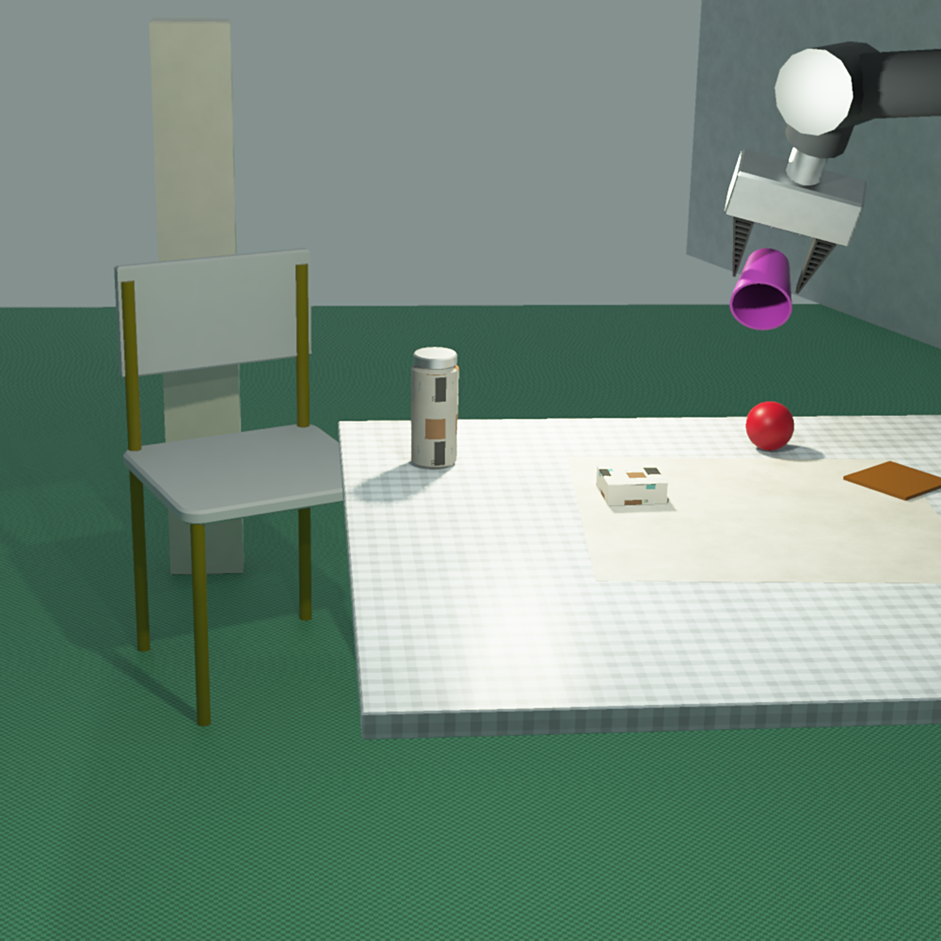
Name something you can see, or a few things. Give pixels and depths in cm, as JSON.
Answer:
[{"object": "tile", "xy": [896, 480], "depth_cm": 237.4}, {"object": "box", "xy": [631, 485], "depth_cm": 227.3}]

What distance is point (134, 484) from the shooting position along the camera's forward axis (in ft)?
12.503

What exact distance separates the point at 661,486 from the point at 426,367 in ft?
1.115

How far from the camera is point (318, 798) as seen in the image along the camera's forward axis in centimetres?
337.0

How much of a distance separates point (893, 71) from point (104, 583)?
277.3cm

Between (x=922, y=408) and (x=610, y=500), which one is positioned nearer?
(x=610, y=500)

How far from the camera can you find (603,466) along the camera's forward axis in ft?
7.652

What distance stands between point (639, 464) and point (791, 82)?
570 millimetres

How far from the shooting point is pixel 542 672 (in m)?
1.832

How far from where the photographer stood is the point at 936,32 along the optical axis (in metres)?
6.152

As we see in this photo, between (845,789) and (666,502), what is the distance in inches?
53.62

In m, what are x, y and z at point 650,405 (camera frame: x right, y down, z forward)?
(0.563, -0.204, 5.678)

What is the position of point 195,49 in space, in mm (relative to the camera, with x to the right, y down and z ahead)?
(-595, -910, 3929)

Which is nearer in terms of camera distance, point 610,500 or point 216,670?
point 610,500

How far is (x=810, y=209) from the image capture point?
2.083 metres

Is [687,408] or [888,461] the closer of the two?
[888,461]

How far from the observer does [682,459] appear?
2.450m

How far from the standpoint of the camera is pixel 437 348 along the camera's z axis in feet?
7.827
